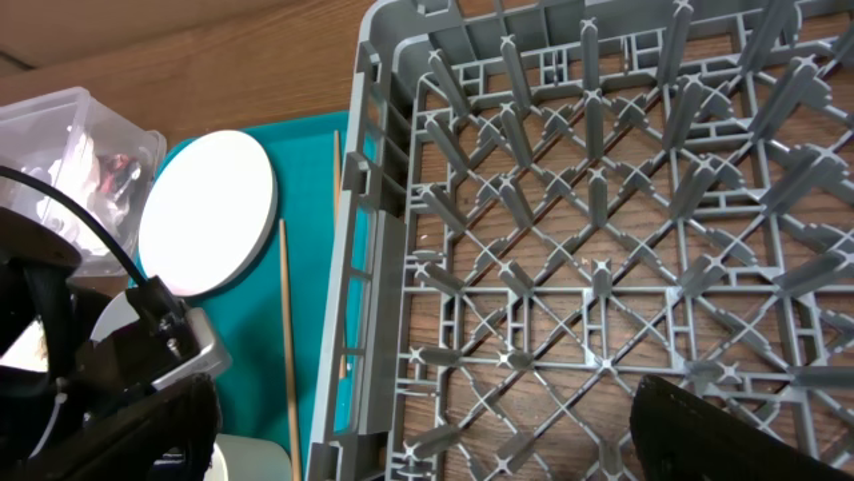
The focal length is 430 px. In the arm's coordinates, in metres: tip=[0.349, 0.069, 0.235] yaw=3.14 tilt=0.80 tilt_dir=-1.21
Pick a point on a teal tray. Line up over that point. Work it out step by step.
Teal tray: pixel (244, 306)
Spot straight below the gripper: (538, 382)
Error right in the picture ~ -0.279 m
Error up in the picture ~ 0.069 m
Picture right, in the arm's axes = (cos(yaw), sin(yaw)) = (cos(3.14), sin(3.14)) = (-1.000, 0.002)
Picture up, in the arm's axes = (-sin(yaw), cos(yaw)) = (-0.002, -1.000)
Move = error right * picture right + error up * picture up = -0.279 * (-1.000, 0.002) + 0.069 * (-0.002, -1.000) = (0.279, -0.070) m
Target = tip + move = (0.349, 0.069) + (0.279, -0.070) = (0.628, -0.001) m
Distance to move = sqrt(0.279**2 + (-0.070)**2) = 0.288 m
Lined up to begin with (within 0.02 m)? 0.288 >= 0.02, so no
